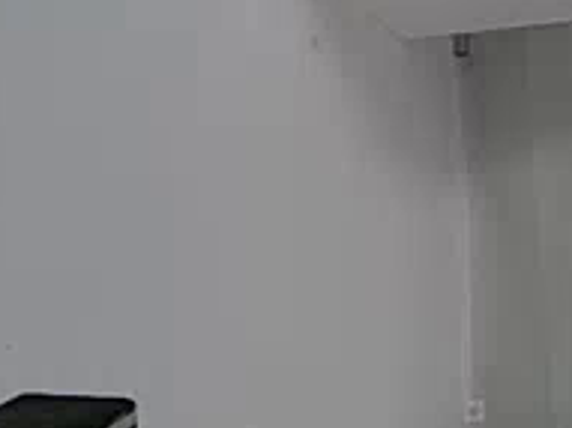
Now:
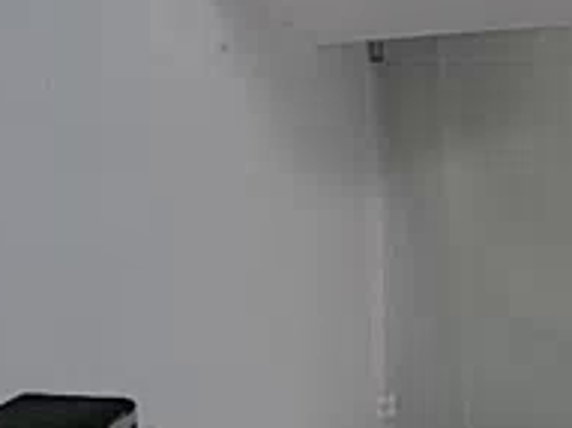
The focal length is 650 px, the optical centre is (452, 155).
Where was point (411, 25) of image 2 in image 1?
[502, 16]
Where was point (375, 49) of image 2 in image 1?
[460, 43]
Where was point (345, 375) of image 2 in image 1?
[433, 379]
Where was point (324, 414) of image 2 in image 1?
[413, 419]
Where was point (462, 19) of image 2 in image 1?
[557, 8]
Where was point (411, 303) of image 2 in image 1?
[499, 305]
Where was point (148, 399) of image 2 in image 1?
[241, 406]
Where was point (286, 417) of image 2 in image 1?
[375, 423]
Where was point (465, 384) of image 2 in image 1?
[555, 391]
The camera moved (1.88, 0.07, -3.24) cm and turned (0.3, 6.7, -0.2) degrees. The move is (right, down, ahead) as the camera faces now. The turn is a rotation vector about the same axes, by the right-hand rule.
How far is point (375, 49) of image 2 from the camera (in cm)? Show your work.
Same point in image 1: (460, 43)
Lens distortion: small
Without the rotation = (460, 43) rotated by (-0.3, -6.7, 0.2) degrees = (384, 46)
Disparity in x = 384 - 375 = 9 px, too small to triangulate
Estimated depth: about 104.3 cm
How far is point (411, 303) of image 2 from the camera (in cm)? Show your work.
Same point in image 1: (499, 305)
Lens distortion: small
Without the rotation = (499, 305) rotated by (-0.3, -6.7, 0.2) degrees = (422, 308)
Disparity in x = 422 - 411 = 11 px
Pixels from centre = 422 - 452 = -30 px
Depth = (focal length * move right - pixels from centre * move ahead) / disparity = (650 * 1.88 - (-30) * (-3.24)) / 11 = (1222 - 97.2) / 11 = 1124.8 / 11 = 102.3 cm
